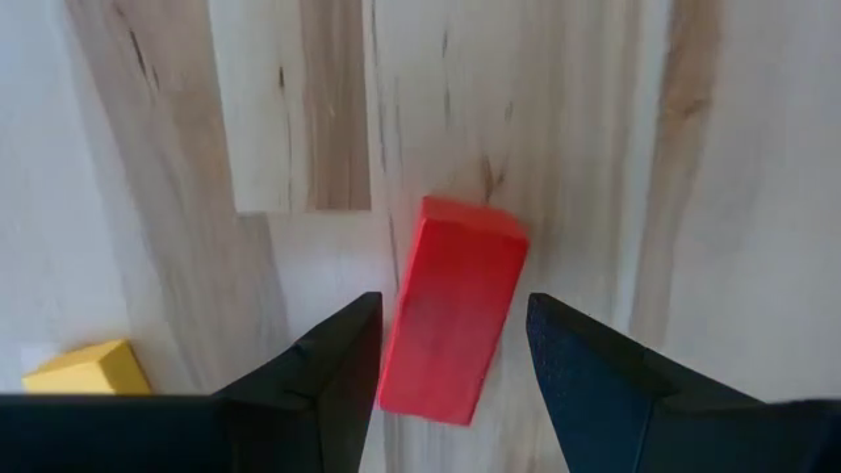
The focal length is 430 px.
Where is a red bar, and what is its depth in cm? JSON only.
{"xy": [471, 242], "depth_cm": 10.8}
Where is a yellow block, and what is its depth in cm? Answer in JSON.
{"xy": [97, 369], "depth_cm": 13.9}
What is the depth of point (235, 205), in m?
0.137
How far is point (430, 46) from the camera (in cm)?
12.2
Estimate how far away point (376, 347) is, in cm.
9.3
